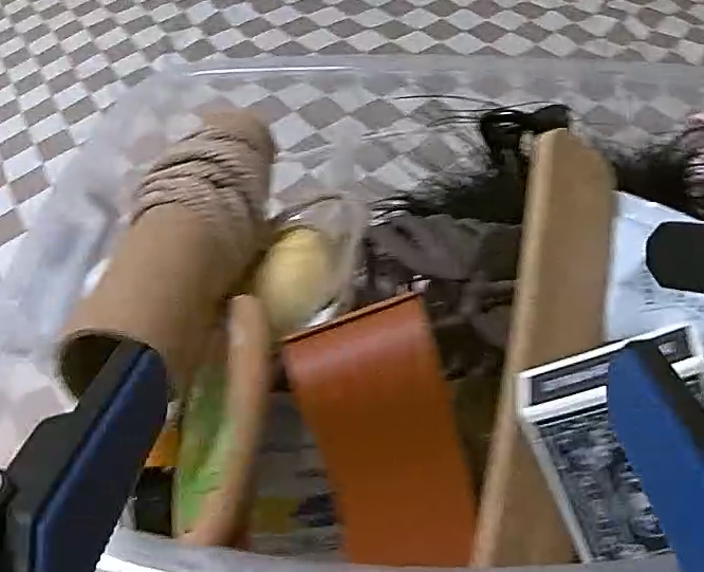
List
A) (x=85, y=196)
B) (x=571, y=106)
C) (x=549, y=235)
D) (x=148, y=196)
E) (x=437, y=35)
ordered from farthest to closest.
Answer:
(x=437, y=35) > (x=571, y=106) > (x=85, y=196) > (x=148, y=196) > (x=549, y=235)

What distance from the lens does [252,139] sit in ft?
0.990

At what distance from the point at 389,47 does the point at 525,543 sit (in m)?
0.587

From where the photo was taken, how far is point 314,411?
0.200 m

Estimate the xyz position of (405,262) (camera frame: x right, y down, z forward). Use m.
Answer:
(0.018, -0.008, 0.223)

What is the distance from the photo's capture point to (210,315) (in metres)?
0.217

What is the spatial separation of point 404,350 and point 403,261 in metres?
0.040

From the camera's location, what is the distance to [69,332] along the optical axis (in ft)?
0.592

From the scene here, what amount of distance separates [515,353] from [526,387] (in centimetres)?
1.8

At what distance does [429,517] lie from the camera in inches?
8.06

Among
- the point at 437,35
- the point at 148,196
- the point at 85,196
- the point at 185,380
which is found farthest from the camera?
the point at 437,35

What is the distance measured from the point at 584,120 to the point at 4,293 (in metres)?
0.283

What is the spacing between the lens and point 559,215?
22.3 cm

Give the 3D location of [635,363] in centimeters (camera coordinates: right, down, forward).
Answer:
(5.4, 1.6, 11.7)

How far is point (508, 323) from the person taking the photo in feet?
0.712

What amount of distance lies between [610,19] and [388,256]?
631mm

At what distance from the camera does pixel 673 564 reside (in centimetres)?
15.3

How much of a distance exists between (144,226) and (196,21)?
1.904 feet

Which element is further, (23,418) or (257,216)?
(257,216)

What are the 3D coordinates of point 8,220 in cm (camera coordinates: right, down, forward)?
(-30.7, -4.8, 52.4)

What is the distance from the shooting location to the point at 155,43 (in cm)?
69.3

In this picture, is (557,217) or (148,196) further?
(148,196)

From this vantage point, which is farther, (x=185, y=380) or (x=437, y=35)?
(x=437, y=35)
